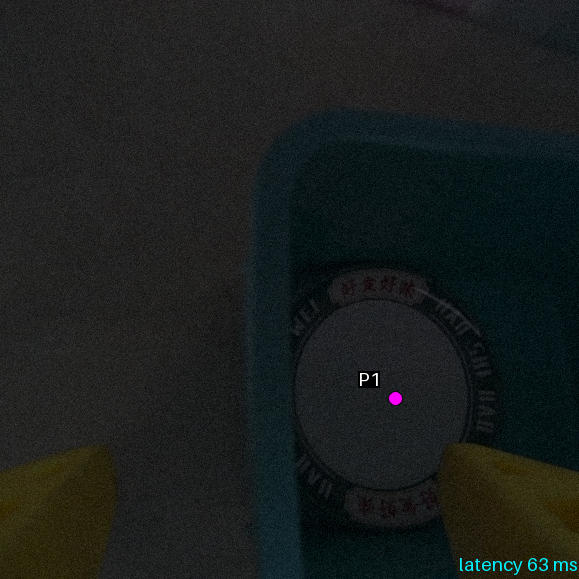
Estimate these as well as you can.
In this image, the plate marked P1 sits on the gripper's right.
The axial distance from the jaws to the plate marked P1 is 20.1 centimetres.
